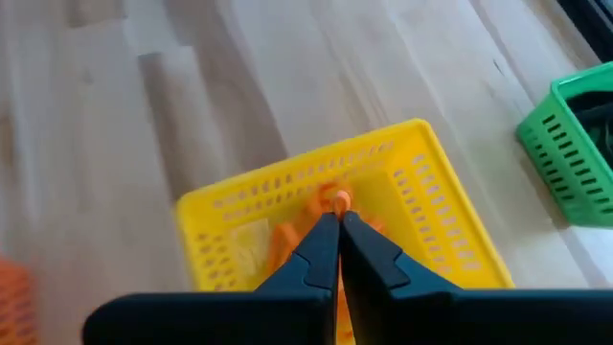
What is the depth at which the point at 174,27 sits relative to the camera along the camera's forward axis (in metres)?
0.258

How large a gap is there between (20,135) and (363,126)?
9.79 inches

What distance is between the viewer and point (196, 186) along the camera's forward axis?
8.64 inches

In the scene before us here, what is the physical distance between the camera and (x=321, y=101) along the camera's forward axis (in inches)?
9.91

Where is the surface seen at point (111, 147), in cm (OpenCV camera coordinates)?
(-14.4, -1.9, 22.1)

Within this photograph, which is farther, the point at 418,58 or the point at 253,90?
the point at 418,58

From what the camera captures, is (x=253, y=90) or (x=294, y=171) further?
(x=253, y=90)

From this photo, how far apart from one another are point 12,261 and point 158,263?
8.7 cm

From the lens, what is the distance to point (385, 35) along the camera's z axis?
0.918 ft

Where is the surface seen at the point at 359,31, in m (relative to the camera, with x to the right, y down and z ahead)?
(0.043, -0.127, 0.278)

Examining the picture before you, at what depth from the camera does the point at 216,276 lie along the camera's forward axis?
0.164m

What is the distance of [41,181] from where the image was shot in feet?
0.685

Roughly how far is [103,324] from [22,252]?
0.749ft

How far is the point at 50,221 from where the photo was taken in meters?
0.202

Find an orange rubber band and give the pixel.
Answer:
(335, 199)

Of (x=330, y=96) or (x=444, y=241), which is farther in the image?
(x=330, y=96)

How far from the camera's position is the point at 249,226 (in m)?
0.211

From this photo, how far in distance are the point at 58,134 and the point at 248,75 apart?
0.143 metres
